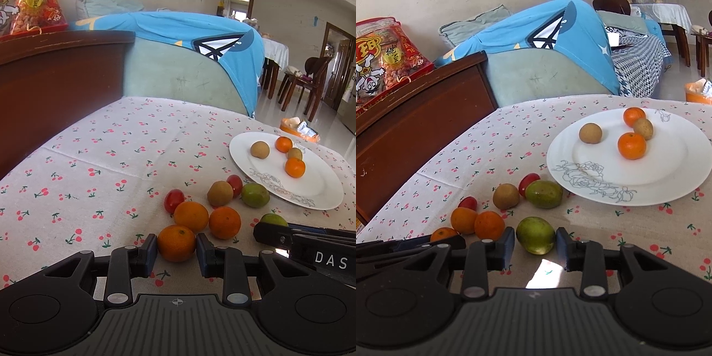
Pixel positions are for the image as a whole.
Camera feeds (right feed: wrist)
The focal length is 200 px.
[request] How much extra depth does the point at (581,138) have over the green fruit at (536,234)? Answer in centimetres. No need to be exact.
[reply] 12 cm.
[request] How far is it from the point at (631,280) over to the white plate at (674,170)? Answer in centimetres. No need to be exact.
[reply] 16 cm.
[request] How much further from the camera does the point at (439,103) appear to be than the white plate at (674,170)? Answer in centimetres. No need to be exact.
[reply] 23 cm.
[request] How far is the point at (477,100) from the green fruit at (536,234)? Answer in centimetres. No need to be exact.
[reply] 45 cm.
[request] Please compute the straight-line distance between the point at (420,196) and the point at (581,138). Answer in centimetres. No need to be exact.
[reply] 26 cm.
